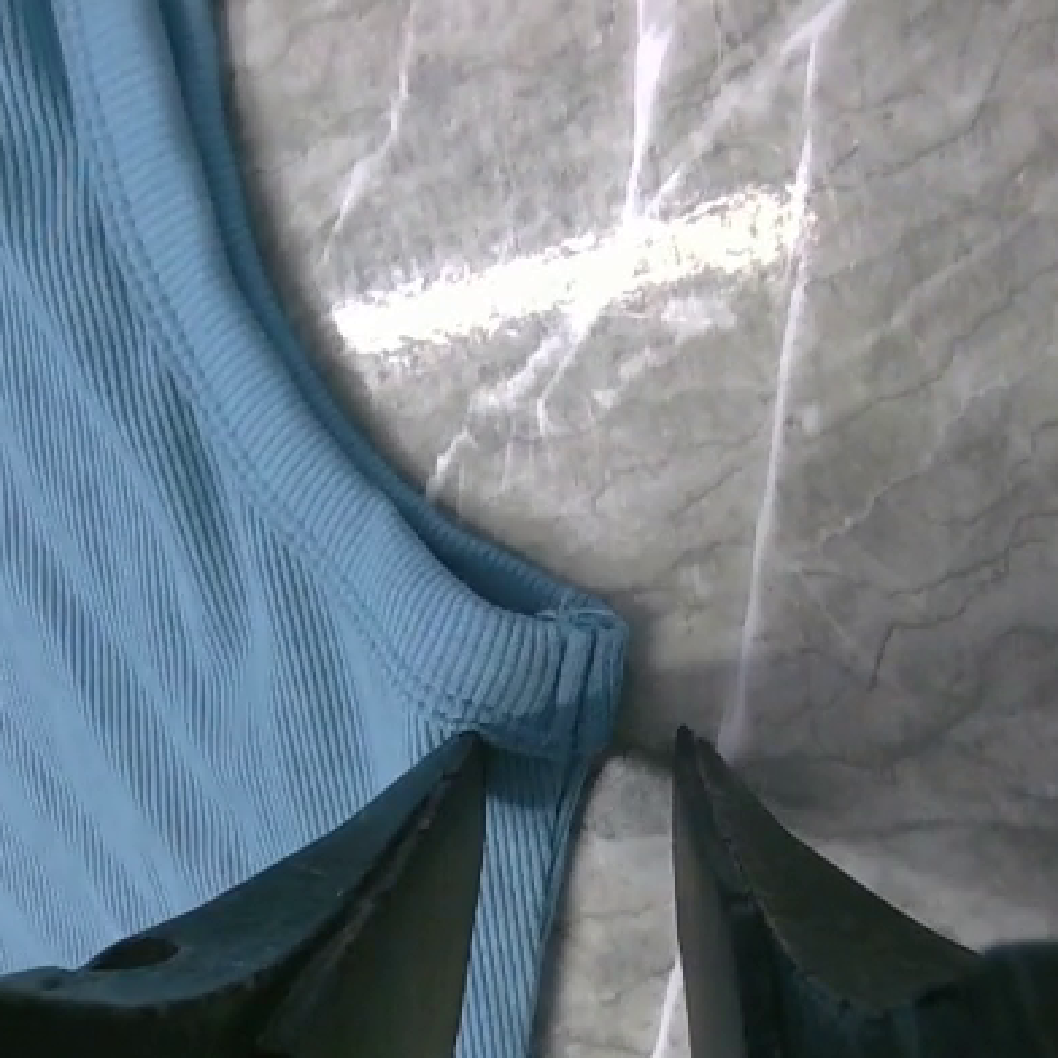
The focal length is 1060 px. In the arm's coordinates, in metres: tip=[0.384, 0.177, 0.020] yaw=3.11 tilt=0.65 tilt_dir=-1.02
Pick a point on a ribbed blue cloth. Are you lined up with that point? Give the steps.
Ribbed blue cloth: pixel (95, 616)
Where the gripper would land, going straight down: (582, 755)
Error right in the image ≈ -0.091 m
Error up in the image ≈ 0.009 m
Image right, in the arm's axes = (cos(yaw), sin(yaw)) = (cos(3.11), sin(3.11)) = (-1.000, 0.032)
Image up, in the arm's axes = (-sin(yaw), cos(yaw)) = (-0.032, -1.000)
Move = error right × image right + error up × image up = -0.091 × (-1.000, 0.032) + 0.009 × (-0.032, -1.000) = (0.091, -0.012) m
Target = tip + move = (0.384, 0.177) + (0.091, -0.012) = (0.475, 0.165) m
Length of the move = √(0.091² + (-0.012)²) = 0.092 m
Lined up (within 0.02 m)? 0.092 ≥ 0.02, so no
